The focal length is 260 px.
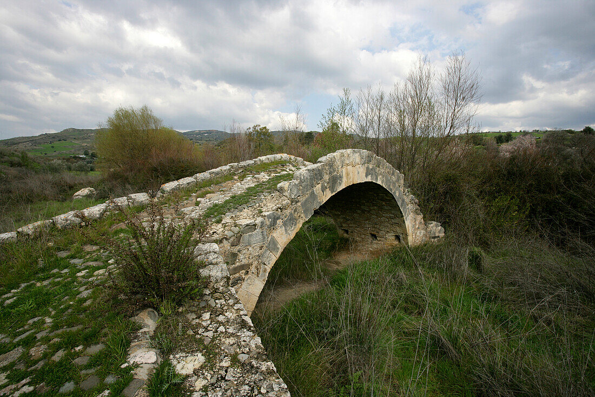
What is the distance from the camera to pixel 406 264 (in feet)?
22.1

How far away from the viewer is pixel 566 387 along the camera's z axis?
8.13 feet

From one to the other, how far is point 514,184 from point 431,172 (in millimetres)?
3106

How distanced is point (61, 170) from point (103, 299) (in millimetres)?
19976

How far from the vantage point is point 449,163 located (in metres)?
10.3

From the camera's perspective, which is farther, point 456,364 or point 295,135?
point 295,135

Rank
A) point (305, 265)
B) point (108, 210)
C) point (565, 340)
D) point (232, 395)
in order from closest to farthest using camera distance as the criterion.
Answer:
point (232, 395)
point (565, 340)
point (108, 210)
point (305, 265)

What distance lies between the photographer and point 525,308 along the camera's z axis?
4.46 meters

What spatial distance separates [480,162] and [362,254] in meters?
7.19

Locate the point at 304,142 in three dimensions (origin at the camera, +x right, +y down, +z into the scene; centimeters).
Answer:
(42, -320, 1472)

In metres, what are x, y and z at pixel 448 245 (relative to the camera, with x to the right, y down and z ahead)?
(4.36, 1.36, 7.41)

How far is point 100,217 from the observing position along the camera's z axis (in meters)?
4.06

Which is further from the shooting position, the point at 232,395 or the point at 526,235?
the point at 526,235

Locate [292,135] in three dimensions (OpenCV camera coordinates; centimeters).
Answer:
(-27, -329, 1341)

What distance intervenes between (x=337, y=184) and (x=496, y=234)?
6.47 metres

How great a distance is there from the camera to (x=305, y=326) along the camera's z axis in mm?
3816

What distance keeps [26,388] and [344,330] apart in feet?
9.62

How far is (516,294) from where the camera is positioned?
4.90m

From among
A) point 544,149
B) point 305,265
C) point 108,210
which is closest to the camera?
point 108,210

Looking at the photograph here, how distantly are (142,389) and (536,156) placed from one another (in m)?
13.7

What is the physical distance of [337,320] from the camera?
3691 millimetres

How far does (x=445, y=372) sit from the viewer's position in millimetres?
3434
